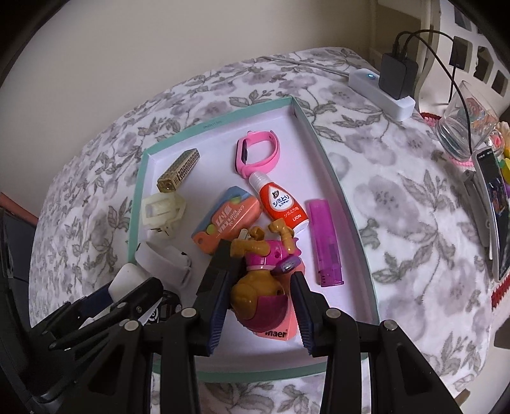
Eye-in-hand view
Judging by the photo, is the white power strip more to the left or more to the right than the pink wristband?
right
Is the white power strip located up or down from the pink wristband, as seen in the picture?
up
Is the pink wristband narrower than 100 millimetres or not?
yes
